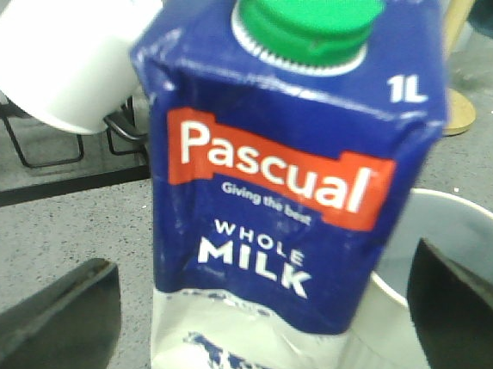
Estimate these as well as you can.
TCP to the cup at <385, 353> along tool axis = 6 cm
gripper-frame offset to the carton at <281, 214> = 0 cm right, 3 cm up, 0 cm back
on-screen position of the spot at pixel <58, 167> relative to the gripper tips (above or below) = above
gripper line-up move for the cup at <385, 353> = 6 cm right, 6 cm down
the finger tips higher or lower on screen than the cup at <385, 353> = higher
